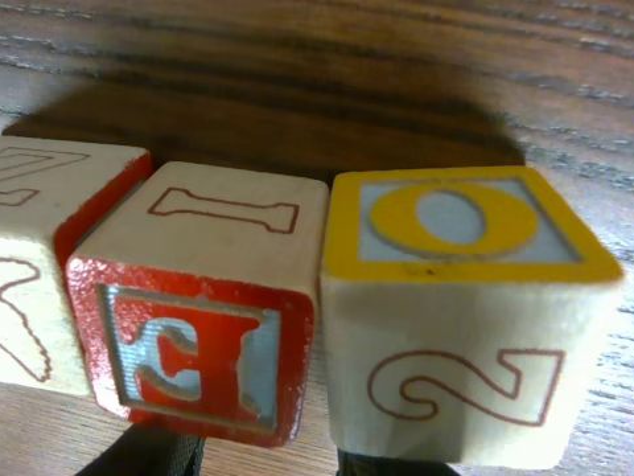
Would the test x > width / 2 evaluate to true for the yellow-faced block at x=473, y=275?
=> yes
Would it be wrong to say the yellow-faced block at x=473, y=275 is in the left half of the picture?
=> yes
